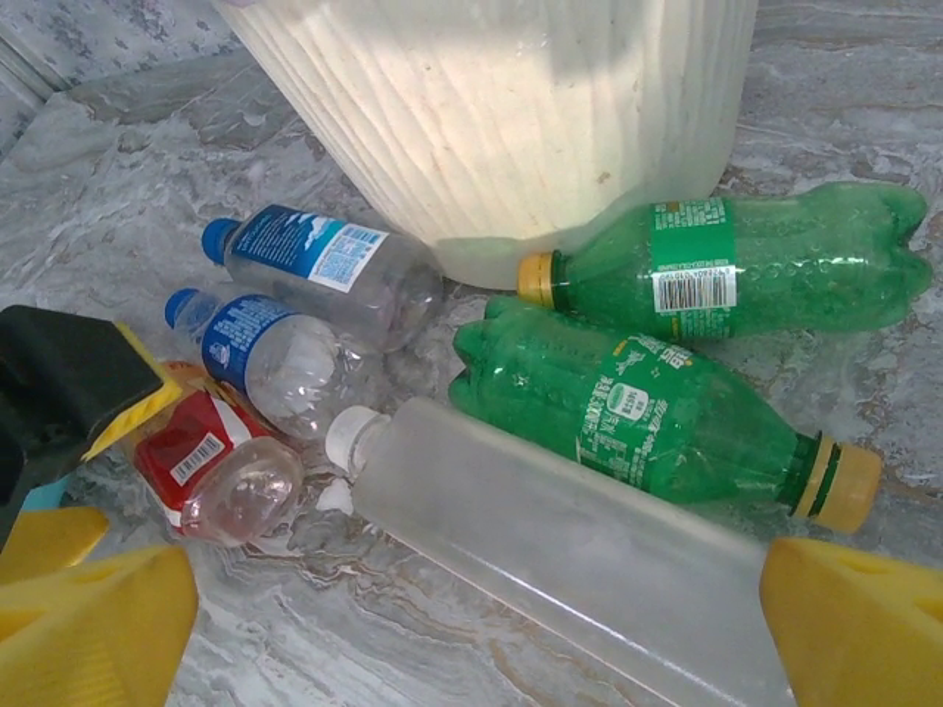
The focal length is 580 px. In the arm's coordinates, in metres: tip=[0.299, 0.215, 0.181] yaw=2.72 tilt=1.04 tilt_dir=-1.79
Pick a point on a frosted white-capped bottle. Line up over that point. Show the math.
Frosted white-capped bottle: at (560, 545)
Spot straight below the gripper: (595, 640)
Gap right in the picture ≈ -0.007 m
Gap up in the picture ≈ 0.029 m
Picture right, in the arm's axes = (cos(yaw), sin(yaw)) = (cos(2.72), sin(2.72)) = (-0.912, 0.409)
Picture up, in the arm's axes = (-sin(yaw), cos(yaw)) = (-0.409, -0.912)
Move = gap right × picture right + gap up × picture up = -0.007 × (-0.912, 0.409) + 0.029 × (-0.409, -0.912) = (-0.005, -0.029) m
Target = tip + move = (0.299, 0.215) + (-0.005, -0.029) = (0.294, 0.186) m
Distance to move = √((-0.005)² + (-0.029)²) = 0.029 m
Already lined up (within 0.02 m)? 0.029 ≥ 0.02, so no
